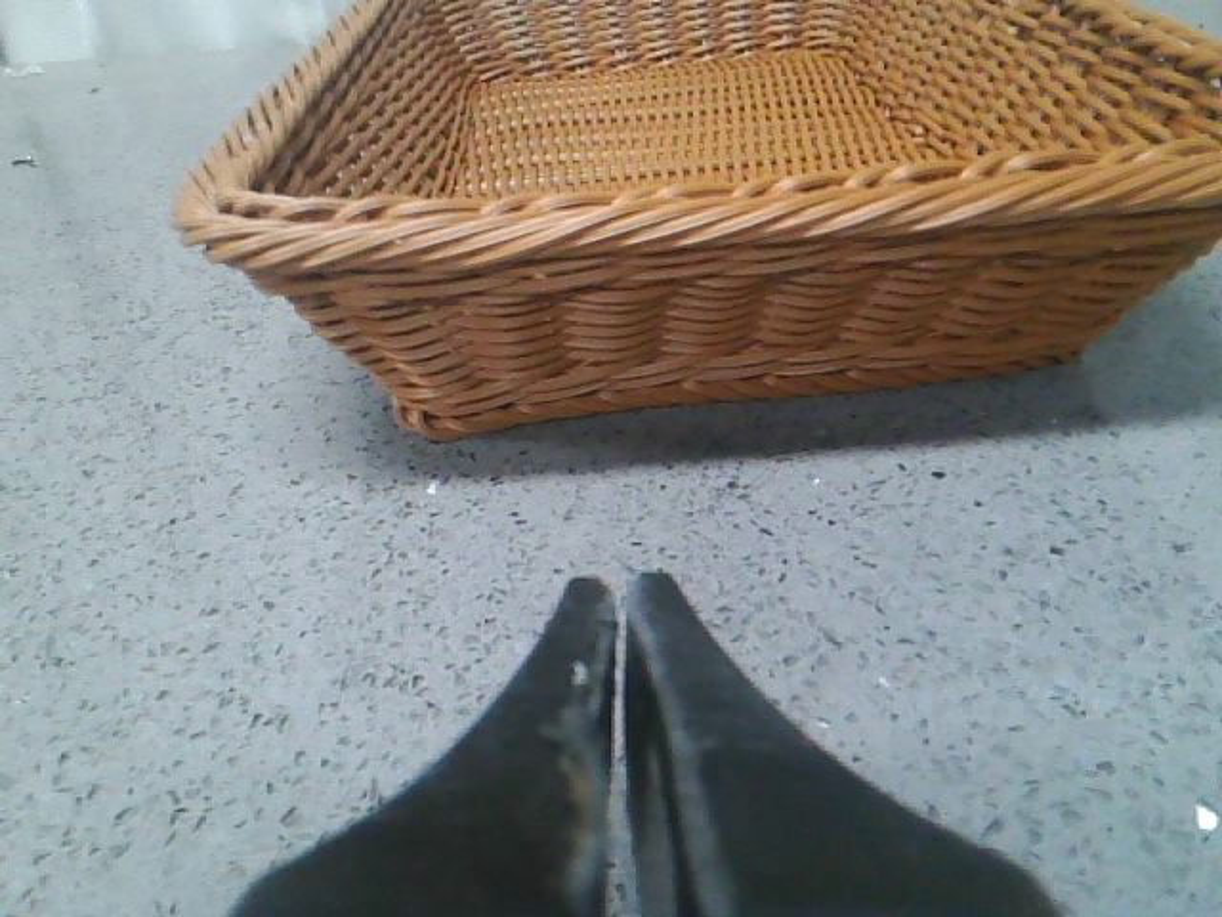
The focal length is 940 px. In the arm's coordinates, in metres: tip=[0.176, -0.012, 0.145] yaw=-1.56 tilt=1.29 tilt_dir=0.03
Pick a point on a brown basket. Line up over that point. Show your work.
Brown basket: at (726, 287)
Where the gripper would land: (617, 871)
Offset right in the image ~ 0.024 m
Offset up in the image ~ 0.099 m
Image right, in the arm's axes = (cos(yaw), sin(yaw)) = (cos(-1.56), sin(-1.56)) = (0.011, -1.000)
Image up, in the arm's axes = (-sin(yaw), cos(yaw)) = (1.000, 0.011)
Move = offset right * image right + offset up * image up = 0.024 * (0.011, -1.000) + 0.099 * (1.000, 0.011) = (0.099, -0.023) m
Goal = tip + move = (0.176, -0.012) + (0.099, -0.023) = (0.275, -0.035) m
Length of the move = sqrt(0.099**2 + (-0.023)**2) = 0.102 m
Already lined up (within 0.02 m)? 0.102 >= 0.02, so no
